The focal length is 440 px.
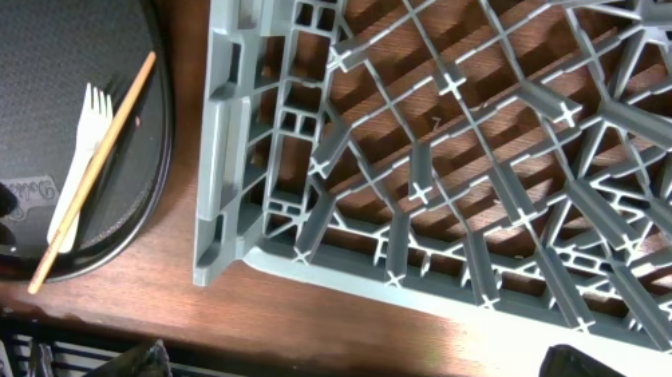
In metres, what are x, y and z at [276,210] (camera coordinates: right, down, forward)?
(-0.043, 0.016, 0.320)

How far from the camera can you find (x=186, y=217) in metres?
0.358

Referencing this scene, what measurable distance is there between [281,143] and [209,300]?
0.168 m

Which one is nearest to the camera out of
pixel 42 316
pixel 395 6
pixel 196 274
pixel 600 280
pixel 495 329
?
pixel 196 274

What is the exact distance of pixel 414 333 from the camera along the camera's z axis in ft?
1.182

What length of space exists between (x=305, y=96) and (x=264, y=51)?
4.0 cm

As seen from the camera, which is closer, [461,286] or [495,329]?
[461,286]

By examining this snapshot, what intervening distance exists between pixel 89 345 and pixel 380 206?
0.313m

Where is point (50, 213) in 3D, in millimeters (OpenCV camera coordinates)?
(-242, 21, 378)

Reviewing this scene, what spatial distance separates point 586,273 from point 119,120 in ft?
1.169

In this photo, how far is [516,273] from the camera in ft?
1.045

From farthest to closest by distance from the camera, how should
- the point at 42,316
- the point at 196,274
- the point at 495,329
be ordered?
the point at 42,316 > the point at 495,329 > the point at 196,274

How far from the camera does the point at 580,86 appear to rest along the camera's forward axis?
267 mm

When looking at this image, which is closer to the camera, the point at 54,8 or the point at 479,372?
the point at 54,8

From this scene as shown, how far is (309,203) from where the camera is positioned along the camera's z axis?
32.0 centimetres

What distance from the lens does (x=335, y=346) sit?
0.380 m

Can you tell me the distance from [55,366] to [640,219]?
52.0 centimetres

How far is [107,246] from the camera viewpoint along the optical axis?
36.5cm

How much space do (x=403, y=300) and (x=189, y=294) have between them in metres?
0.195

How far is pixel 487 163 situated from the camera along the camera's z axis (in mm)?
298

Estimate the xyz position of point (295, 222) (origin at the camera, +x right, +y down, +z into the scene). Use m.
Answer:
(-0.030, 0.026, 0.324)

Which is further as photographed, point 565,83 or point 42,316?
point 42,316

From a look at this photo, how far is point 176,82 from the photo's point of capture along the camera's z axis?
318 mm
